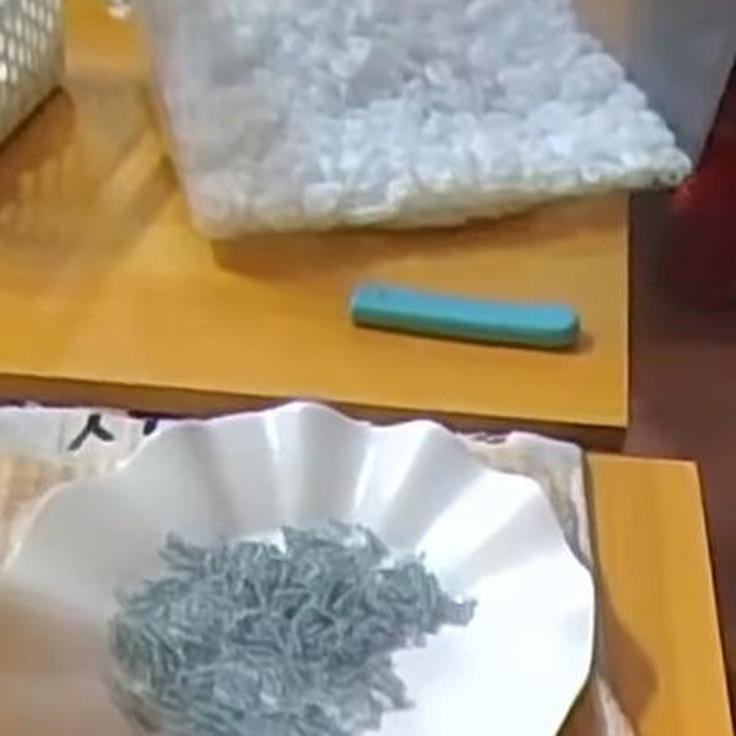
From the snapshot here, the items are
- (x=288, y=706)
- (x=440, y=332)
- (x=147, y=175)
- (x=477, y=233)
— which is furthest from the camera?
(x=147, y=175)

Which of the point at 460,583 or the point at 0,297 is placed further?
the point at 0,297

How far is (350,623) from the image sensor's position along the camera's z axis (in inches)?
15.91

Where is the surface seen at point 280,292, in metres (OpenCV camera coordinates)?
(-0.039, -0.034, 0.583)

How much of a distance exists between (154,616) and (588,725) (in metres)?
0.143

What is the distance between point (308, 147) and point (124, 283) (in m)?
0.114

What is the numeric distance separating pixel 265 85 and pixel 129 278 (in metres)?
0.146

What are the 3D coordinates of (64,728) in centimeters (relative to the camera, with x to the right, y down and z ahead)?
(-8.6, 10.3, 36.9)

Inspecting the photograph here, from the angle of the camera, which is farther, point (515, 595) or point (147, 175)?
point (147, 175)

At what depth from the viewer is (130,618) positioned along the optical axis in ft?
1.348

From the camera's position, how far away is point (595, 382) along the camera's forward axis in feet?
1.893

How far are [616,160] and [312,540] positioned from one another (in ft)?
0.980

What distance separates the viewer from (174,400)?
538 mm

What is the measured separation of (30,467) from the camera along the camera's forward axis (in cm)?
47.8

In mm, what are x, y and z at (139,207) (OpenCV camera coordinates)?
(-116, -82, 669)

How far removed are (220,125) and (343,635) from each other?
0.322m

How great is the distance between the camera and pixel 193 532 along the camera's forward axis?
443 mm

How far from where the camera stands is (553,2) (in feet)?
2.531

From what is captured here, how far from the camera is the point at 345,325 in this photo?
0.567m

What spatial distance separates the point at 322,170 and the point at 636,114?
184mm

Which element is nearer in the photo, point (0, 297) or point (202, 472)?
point (202, 472)

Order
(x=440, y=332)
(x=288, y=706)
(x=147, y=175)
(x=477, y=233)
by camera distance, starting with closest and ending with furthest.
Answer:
(x=288, y=706) < (x=440, y=332) < (x=477, y=233) < (x=147, y=175)

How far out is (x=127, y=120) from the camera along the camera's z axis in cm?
72.1
